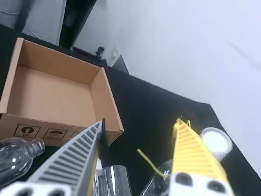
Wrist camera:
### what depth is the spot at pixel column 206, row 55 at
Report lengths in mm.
760

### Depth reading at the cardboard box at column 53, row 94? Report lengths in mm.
333

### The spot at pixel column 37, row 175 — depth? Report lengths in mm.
78

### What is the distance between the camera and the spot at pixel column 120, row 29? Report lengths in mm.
1482

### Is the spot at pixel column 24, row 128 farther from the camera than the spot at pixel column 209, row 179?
Yep.

